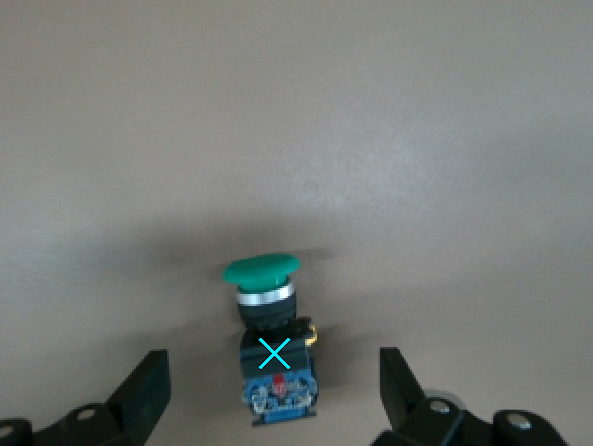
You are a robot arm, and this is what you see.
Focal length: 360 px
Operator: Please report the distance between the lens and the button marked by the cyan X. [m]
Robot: 0.163
